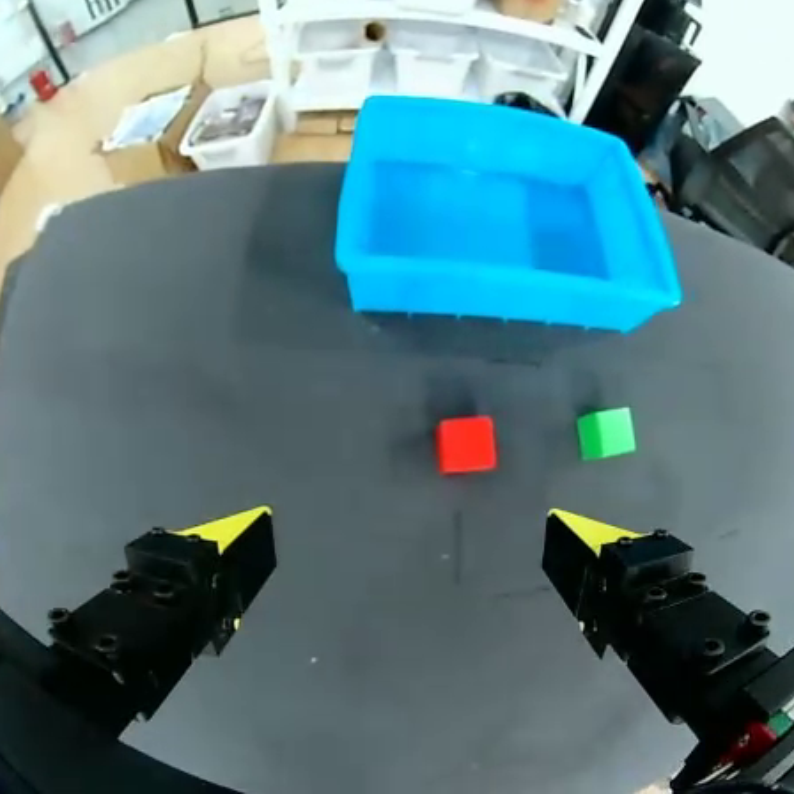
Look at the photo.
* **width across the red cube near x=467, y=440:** 3 centimeters
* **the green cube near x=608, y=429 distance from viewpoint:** 22 centimeters
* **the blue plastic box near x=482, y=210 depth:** 29 centimeters
